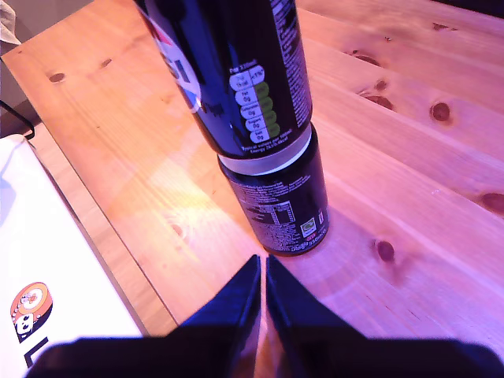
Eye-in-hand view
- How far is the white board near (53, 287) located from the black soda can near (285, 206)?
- 23.5 cm
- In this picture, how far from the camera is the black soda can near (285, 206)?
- 22.1 cm
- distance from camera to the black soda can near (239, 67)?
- 14.3 cm
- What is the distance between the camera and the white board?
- 32.0 cm
